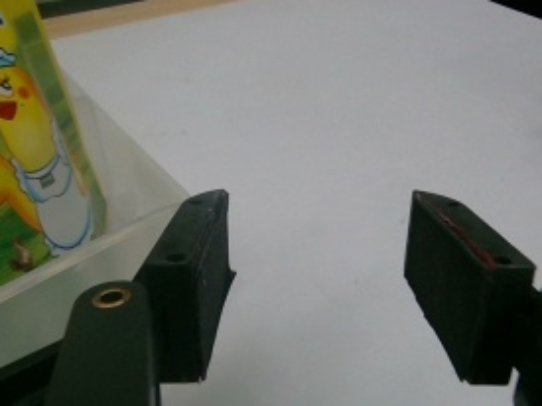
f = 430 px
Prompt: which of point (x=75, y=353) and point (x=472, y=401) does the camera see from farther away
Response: point (x=472, y=401)

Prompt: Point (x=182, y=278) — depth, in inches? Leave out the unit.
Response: 3

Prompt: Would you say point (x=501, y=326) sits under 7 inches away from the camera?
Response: Yes

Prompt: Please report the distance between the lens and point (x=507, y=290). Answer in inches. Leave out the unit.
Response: 3

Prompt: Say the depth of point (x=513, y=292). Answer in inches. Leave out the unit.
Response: 3

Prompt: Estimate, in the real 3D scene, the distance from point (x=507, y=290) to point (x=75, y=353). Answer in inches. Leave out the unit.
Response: 3

